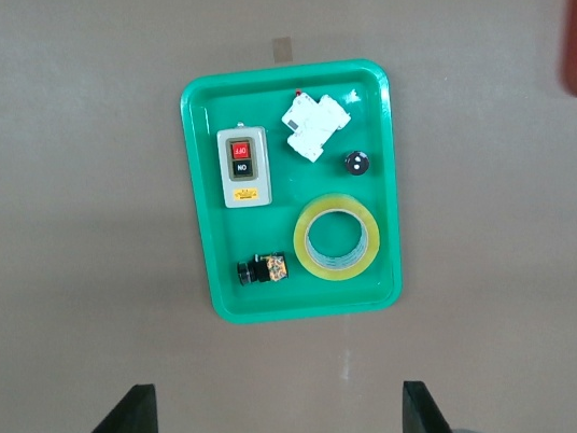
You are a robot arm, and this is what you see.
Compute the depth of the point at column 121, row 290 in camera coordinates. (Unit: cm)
61.0 cm
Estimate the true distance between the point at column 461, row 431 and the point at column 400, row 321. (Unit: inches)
8.5 in
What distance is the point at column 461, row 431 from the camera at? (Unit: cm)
63.1 cm
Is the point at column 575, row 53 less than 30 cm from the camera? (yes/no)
no
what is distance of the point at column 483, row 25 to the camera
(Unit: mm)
521 mm
